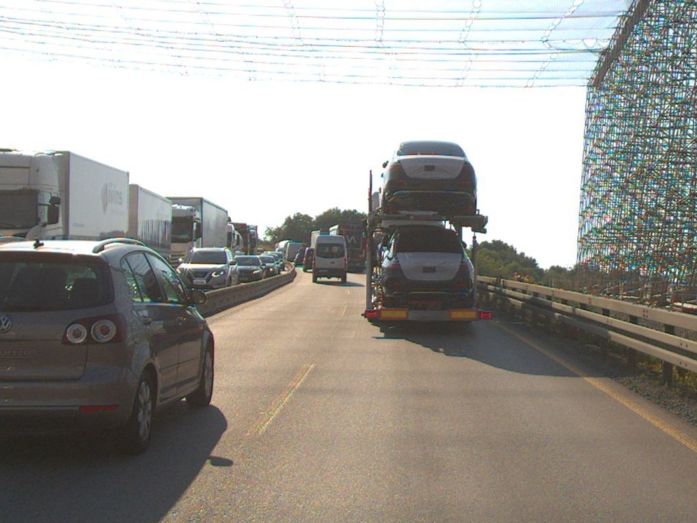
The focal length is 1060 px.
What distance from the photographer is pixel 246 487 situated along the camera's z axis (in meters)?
7.11

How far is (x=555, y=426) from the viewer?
9.68m

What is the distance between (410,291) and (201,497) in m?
13.8

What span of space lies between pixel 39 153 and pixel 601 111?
53526 mm

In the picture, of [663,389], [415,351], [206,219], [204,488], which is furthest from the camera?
[206,219]

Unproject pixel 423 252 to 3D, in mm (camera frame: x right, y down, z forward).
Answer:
(1473, -156, 20692)

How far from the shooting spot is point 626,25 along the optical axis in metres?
64.0

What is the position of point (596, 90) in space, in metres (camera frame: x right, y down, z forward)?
(18.16, -11.96, 76.67)

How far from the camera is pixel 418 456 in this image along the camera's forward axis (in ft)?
27.3

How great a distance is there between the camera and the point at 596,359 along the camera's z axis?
52.9ft

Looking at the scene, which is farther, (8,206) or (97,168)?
(97,168)

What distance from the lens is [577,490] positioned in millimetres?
6938

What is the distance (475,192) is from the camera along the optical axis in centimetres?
2049

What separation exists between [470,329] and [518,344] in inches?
138

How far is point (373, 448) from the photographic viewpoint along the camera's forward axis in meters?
8.58

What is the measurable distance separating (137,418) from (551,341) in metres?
12.8

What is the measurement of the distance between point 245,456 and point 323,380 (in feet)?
15.9

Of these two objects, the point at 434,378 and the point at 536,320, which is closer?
the point at 434,378

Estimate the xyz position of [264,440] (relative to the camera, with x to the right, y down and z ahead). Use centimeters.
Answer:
(-69, 141, 890)

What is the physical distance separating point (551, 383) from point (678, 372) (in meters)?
1.97

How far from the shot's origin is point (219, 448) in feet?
27.8

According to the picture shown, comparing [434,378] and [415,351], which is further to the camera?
[415,351]

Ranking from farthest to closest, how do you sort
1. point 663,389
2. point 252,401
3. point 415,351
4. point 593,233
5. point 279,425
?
point 593,233
point 415,351
point 663,389
point 252,401
point 279,425
